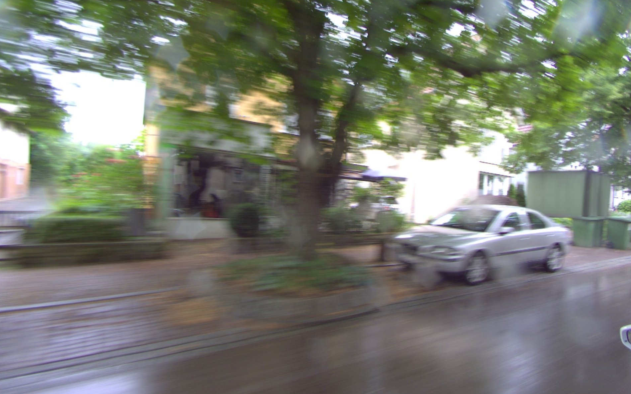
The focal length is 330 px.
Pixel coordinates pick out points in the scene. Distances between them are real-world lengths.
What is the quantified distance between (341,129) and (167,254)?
470 cm

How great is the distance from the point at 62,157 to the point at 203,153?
2428cm

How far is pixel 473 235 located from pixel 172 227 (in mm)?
7892

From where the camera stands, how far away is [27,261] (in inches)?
242

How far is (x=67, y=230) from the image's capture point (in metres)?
6.71

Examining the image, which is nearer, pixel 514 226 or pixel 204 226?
pixel 514 226

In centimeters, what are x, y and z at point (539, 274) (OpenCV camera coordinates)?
(476, 158, 689)

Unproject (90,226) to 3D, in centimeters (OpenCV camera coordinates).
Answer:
(-468, 58, 687)

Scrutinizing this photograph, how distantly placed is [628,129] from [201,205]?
54.7ft

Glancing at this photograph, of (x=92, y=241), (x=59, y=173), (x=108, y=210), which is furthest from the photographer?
(x=59, y=173)

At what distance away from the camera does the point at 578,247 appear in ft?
33.5

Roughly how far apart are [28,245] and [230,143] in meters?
5.61

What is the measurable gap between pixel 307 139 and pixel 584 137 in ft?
52.9

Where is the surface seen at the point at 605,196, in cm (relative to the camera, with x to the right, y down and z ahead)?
(2731, -2, 3054)

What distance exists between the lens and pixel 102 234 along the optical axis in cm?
696

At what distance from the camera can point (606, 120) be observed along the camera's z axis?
13630 mm

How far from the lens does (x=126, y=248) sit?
6.91 m

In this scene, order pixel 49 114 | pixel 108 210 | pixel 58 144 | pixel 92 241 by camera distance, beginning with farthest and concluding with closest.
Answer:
pixel 58 144, pixel 108 210, pixel 92 241, pixel 49 114

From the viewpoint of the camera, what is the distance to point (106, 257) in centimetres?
677

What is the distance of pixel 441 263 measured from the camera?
5.78 meters

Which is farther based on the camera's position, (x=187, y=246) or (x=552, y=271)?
(x=187, y=246)

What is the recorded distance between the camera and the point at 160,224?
9.42 meters

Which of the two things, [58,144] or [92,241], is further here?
[58,144]
